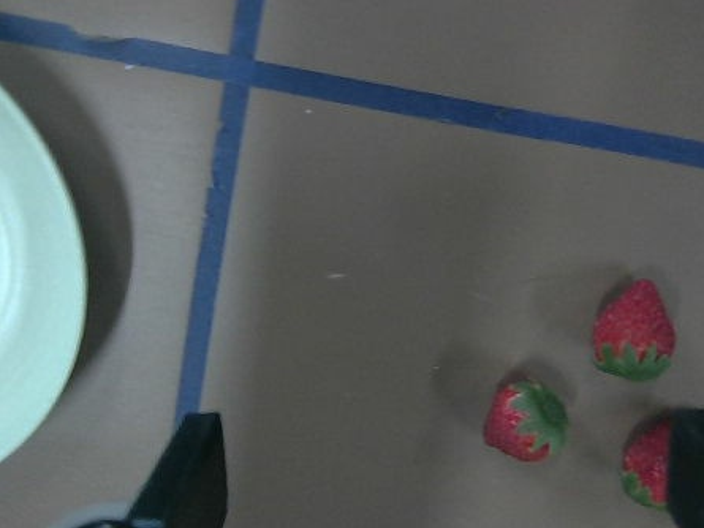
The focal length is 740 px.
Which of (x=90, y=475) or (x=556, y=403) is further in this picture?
(x=90, y=475)

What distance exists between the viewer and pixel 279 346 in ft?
1.000

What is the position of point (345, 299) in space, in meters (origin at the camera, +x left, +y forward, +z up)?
(0.002, 0.298, -0.014)

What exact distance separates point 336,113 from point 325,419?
12.8 cm

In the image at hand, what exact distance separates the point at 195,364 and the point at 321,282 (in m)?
0.063

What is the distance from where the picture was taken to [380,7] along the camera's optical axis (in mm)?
266

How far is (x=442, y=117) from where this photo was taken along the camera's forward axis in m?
0.276

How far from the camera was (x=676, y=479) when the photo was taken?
5.45 inches

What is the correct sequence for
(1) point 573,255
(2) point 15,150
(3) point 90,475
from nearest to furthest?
1. (2) point 15,150
2. (1) point 573,255
3. (3) point 90,475

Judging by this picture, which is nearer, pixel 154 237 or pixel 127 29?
pixel 127 29

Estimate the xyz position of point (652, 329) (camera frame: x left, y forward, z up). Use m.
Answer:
(-0.112, 0.272, -0.025)

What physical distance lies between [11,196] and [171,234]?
0.059 metres

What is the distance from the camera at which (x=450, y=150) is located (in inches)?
11.01

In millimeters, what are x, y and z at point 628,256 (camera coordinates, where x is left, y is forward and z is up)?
(-111, 291, 3)

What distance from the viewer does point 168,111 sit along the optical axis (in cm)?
27.8

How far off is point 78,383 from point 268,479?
8.9cm

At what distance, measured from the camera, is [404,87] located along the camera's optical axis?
273 millimetres

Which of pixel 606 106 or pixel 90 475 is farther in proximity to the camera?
pixel 90 475

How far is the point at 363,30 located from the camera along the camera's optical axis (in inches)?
10.55

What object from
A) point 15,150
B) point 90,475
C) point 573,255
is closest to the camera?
point 15,150

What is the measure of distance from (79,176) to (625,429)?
9.66 inches

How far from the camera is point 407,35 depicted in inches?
10.55

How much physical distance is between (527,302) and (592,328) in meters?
0.030
